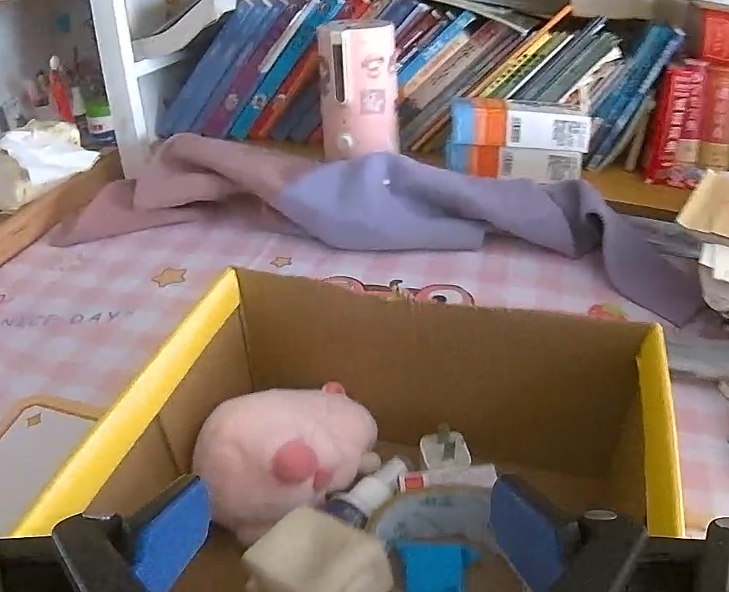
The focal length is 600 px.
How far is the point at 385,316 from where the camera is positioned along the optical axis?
12.67 inches

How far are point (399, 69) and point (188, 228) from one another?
296 millimetres

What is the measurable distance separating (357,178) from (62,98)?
481 mm

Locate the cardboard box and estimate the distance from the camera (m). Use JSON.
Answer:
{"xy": [660, 440], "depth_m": 0.224}

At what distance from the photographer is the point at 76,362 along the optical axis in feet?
1.487

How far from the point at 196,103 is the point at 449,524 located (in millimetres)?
655

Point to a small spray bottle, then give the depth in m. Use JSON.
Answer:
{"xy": [366, 490], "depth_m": 0.307}

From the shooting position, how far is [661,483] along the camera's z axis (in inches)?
8.19

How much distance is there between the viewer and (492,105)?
595 mm

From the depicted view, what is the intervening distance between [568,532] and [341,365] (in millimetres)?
262

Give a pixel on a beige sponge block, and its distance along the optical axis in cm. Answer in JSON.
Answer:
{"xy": [317, 568], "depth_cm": 22.6}

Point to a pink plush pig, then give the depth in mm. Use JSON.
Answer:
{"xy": [277, 449], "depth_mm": 274}

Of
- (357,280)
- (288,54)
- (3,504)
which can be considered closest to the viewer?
(3,504)

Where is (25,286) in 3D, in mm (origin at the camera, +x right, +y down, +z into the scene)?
(-356, -16, 563)

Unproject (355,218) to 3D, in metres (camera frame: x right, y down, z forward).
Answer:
(-0.008, -0.072, 0.562)

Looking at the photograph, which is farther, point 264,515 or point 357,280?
point 357,280

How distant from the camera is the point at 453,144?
62.1cm

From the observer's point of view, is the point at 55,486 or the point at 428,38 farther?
the point at 428,38

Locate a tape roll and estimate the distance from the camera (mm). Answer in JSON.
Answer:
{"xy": [447, 530], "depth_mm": 287}

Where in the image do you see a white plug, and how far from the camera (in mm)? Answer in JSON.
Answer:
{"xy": [445, 449], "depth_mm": 328}

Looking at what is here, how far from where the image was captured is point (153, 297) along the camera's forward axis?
0.531 metres

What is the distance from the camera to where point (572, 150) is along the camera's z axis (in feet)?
1.945

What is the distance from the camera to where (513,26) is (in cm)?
58.2
